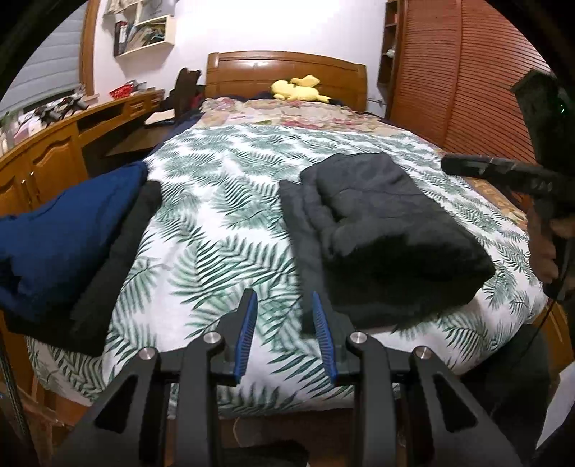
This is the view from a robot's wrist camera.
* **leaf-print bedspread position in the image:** x=215, y=200
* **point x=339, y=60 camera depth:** 60 in
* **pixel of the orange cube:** No orange cube visible
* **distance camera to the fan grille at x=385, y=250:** No fan grille in this image
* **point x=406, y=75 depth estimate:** 47 in
